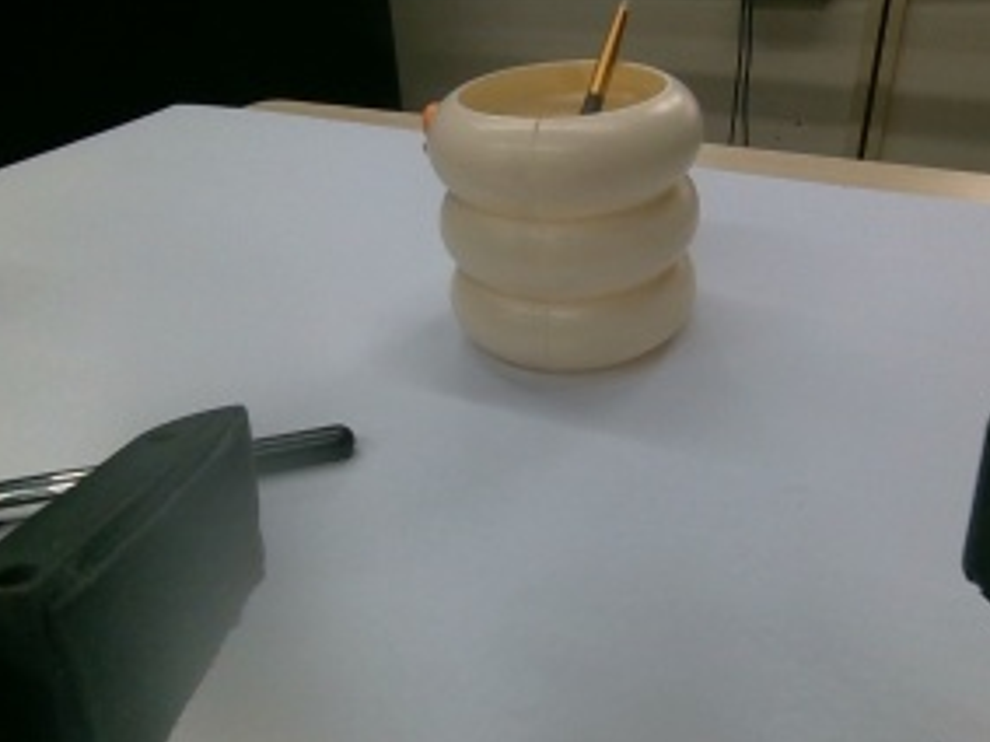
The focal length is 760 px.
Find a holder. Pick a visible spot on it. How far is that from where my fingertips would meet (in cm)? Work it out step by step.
Where the fingertips would meet: pixel (601, 427), depth ≈ 11.2 cm
Holder: pixel (564, 222), depth ≈ 26.2 cm
Forward = object depth - fingertip depth = 26.2 - 11.2 = 15.0 cm
Right of the fingertips ≈ -0.1 cm
Down from the fingertips ≈ -6.2 cm
Total distance = sqrt(forward^2 + right^2 + down^2) = sqrt(15.0^2 + (-0.1)^2 + (-6.2)^2) = 16.2 cm
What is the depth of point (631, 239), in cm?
26.8
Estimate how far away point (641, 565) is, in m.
0.22
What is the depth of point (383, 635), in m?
0.21
